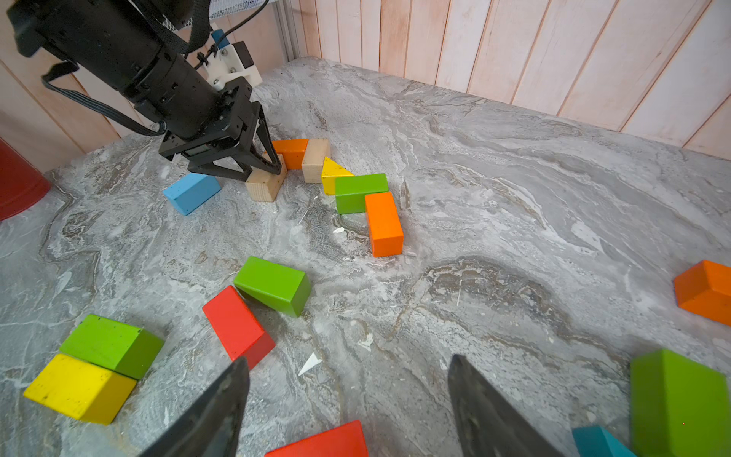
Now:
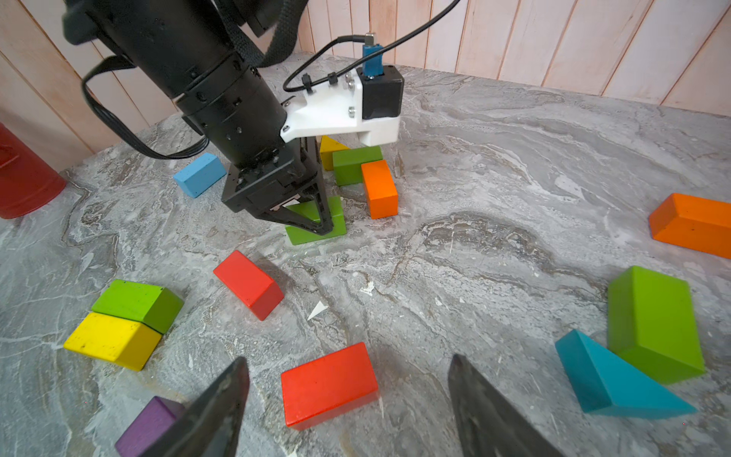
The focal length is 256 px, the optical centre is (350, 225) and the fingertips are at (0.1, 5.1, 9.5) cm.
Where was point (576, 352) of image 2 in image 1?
[600, 452]
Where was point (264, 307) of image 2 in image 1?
[252, 355]
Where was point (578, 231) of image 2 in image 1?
[597, 290]
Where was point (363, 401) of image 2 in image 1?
out of view
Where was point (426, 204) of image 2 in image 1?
[432, 244]
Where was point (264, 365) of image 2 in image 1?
[247, 428]
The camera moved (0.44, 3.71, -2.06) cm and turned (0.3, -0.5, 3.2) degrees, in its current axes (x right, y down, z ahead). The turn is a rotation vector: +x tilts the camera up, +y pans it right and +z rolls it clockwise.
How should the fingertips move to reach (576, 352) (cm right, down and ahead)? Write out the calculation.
Match in image 1: (600, 452)
Lens distortion: small
Corrected for the turn = (600, 452) rotated by (-0.3, 0.5, -3.2) degrees = (618, 442)
Shift in y = 442 - 352 = 90 px
Pixels from centre = 442 - 225 = 217 px
Depth = (focal length * move down - pixels from centre * move ahead) / shift = (256 * 3.71 - 217 * (-2.06)) / 90 = (949.76 - (-447.02)) / 90 = 1396.78 / 90 = 15.5 cm
Right of the camera ≈ 13.8 cm
Down from the camera ≈ 7.2 cm
Offset = (right, down, depth) - fingertips = (13.8, 7.2, 15.5) - (0.1, 5.1, 9.5) = (13.7, 2.1, 6.0) cm
Between the fingers? no
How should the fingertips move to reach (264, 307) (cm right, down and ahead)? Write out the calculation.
Match in image 1: (252, 355)
Lens distortion: small
Corrected for the turn = (252, 355) rotated by (-0.3, 0.5, -3.2) degrees = (262, 361)
Shift in y = 361 - 307 = 54 px
Pixels from centre = 361 - 225 = 136 px
Depth = (focal length * move down - pixels from centre * move ahead) / shift = (256 * 3.71 - 136 * (-2.06)) / 54 = (949.76 - (-280.16)) / 54 = 1229.92 / 54 = 22.8 cm
Right of the camera ≈ -7.7 cm
Down from the camera ≈ 6.8 cm
Offset = (right, down, depth) - fingertips = (-7.7, 6.8, 22.8) - (0.1, 5.1, 9.5) = (-7.8, 1.7, 13.3) cm
Between the fingers? no
